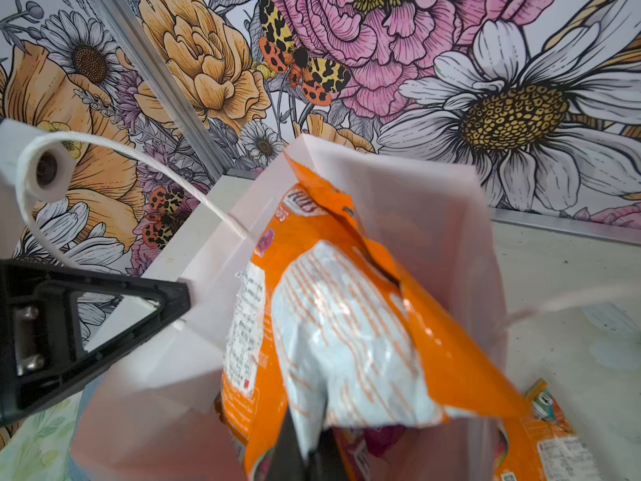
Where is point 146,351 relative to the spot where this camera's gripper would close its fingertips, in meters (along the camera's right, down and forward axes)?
(-0.093, 0.004, 0.054)

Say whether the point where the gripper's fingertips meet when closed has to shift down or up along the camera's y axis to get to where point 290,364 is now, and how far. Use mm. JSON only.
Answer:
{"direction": "up", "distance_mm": 24}

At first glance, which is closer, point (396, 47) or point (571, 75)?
point (571, 75)

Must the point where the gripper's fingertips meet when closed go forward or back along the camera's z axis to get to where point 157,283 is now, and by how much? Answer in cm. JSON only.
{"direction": "forward", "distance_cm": 5.1}

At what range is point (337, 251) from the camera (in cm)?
8.0

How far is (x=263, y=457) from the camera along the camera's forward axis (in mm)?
80

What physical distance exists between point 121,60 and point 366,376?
70.7cm

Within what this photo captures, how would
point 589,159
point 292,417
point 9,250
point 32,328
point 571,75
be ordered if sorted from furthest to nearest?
point 589,159 → point 571,75 → point 9,250 → point 32,328 → point 292,417

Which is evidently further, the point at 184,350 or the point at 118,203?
the point at 118,203

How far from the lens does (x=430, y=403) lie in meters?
0.063

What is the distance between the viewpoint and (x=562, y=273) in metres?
0.351

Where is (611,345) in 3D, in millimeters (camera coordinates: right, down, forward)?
(307, 104, 298)

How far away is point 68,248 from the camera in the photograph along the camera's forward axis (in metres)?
0.499

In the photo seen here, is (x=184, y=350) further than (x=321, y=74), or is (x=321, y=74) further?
(x=321, y=74)

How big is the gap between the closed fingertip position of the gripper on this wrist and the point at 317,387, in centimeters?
2.8

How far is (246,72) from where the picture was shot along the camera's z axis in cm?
47.8

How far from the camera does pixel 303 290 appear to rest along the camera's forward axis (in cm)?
7.7

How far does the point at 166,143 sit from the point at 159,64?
148 mm

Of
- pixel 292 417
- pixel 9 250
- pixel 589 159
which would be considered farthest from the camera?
pixel 589 159

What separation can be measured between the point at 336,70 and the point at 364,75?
0.043m

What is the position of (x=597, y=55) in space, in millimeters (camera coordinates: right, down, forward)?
(255, -160, 275)

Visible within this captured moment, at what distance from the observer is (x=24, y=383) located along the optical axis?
102mm

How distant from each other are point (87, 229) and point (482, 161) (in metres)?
0.719

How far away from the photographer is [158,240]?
0.652m

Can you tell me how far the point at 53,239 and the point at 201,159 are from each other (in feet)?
1.171

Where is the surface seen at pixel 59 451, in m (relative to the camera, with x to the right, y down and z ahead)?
(-0.424, 0.319, 0.393)

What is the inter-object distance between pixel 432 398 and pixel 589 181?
1.433ft
